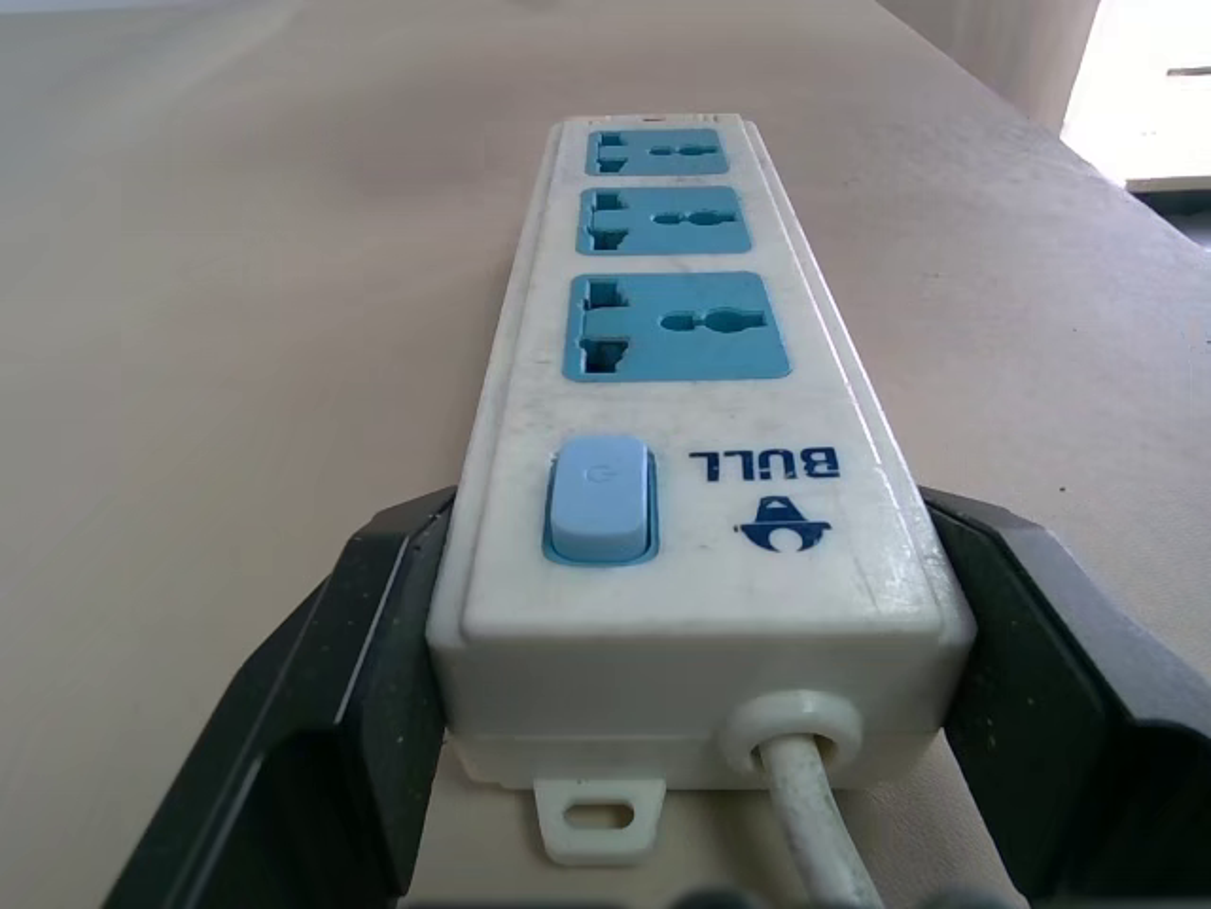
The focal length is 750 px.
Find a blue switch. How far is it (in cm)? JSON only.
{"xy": [598, 510], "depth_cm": 8.3}
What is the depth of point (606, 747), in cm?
8.7
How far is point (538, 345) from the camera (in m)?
0.12
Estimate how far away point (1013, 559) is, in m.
0.07
